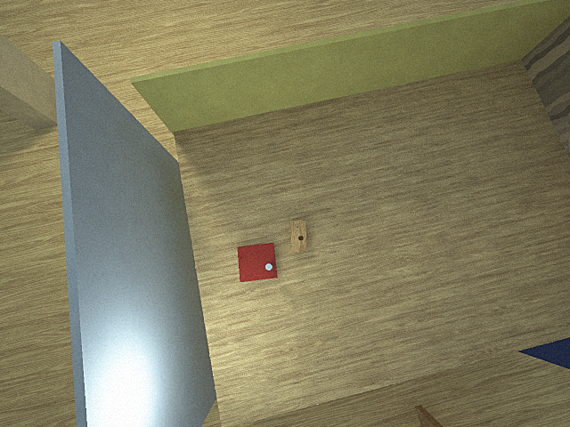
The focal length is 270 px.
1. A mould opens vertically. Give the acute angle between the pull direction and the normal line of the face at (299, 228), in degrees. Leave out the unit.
1
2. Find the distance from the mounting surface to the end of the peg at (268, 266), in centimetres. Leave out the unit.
5.8
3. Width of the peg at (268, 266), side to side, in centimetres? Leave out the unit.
2.3
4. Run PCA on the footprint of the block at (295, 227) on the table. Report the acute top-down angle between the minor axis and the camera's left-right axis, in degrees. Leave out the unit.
3
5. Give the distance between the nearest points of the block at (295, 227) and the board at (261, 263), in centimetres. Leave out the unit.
6.3
